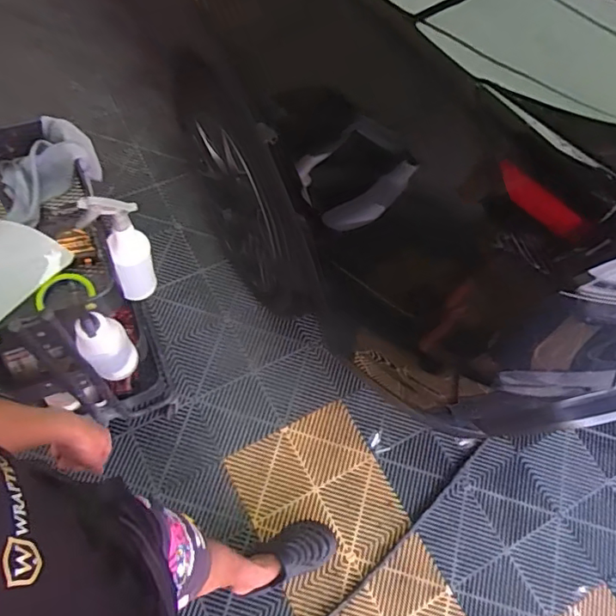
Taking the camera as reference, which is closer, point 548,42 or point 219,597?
point 548,42

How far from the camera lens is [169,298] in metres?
1.772

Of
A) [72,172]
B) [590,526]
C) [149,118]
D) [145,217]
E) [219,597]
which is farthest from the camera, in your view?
[149,118]

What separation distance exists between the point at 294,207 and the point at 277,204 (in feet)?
0.143

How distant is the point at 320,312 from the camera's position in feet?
5.035

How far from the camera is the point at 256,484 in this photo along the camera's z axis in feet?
5.048

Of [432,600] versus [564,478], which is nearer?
[432,600]

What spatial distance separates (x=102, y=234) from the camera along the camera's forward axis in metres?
1.071

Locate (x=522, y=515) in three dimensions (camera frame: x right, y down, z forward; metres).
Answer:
(0.626, 0.603, 1.558)

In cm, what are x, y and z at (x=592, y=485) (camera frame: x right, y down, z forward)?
(85.2, 53.3, 160.3)

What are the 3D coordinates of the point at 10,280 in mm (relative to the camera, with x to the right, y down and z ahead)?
(-543, -50, 973)

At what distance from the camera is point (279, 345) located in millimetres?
1731

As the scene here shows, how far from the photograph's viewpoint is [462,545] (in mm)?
1498

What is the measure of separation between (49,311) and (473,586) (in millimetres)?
1287

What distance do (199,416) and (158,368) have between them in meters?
0.276

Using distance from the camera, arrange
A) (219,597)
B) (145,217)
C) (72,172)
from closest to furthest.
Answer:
(72,172), (219,597), (145,217)

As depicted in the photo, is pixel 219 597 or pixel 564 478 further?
pixel 564 478

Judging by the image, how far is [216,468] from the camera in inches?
60.75

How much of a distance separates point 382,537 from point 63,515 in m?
1.318

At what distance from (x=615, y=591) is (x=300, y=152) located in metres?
1.466

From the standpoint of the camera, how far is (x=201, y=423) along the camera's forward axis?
159.8 centimetres

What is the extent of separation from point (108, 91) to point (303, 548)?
192.5 centimetres

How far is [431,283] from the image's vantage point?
137.1 cm
